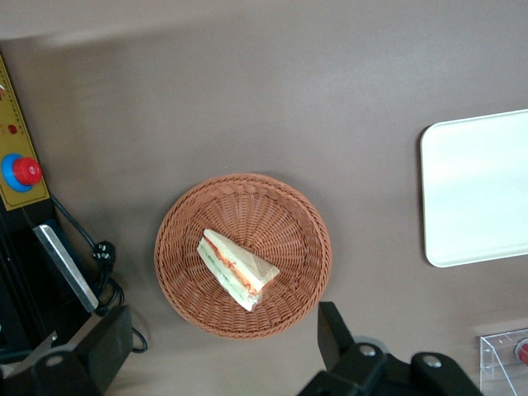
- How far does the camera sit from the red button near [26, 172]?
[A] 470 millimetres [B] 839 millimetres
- [A] 470 millimetres
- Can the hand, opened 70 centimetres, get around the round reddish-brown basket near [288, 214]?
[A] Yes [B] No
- [A] Yes
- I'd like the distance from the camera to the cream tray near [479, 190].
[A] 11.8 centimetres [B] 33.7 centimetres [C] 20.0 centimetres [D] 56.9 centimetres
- [D] 56.9 centimetres
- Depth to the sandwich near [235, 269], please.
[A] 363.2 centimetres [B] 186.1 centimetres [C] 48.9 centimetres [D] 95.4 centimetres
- [C] 48.9 centimetres
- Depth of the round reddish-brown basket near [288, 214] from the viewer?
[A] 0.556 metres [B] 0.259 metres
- [A] 0.556 metres
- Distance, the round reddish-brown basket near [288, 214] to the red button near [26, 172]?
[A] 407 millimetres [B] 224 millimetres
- [A] 407 millimetres
